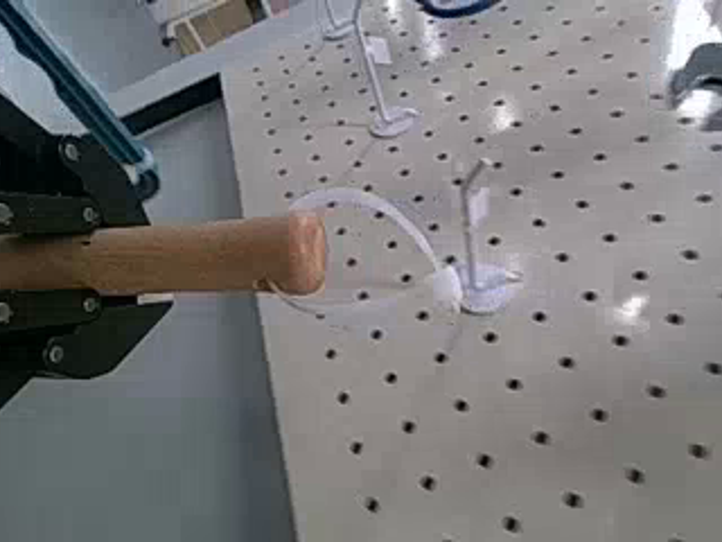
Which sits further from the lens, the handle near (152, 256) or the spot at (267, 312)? The spot at (267, 312)
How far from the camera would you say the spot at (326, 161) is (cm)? About 38.6 centimetres
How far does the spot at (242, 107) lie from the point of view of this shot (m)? About 0.471 metres
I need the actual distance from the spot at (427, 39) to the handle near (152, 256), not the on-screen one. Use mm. About 406 millimetres
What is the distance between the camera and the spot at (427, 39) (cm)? About 44.1 centimetres
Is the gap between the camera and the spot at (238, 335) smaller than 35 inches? Yes
